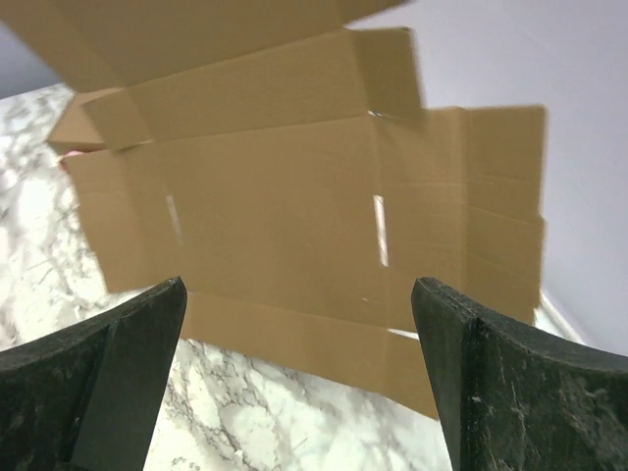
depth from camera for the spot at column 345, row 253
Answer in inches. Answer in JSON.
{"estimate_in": 12.4}
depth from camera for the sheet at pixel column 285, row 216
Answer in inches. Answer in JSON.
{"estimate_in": 13.0}
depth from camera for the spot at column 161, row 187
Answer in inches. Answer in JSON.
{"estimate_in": 15.5}
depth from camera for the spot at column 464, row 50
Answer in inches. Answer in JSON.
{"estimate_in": 19.3}
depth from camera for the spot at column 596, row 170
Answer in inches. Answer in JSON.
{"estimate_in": 15.3}
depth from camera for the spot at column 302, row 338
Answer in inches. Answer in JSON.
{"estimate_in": 15.1}
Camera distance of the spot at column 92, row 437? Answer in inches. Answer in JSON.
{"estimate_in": 3.4}
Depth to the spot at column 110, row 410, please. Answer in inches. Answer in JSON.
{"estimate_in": 3.7}
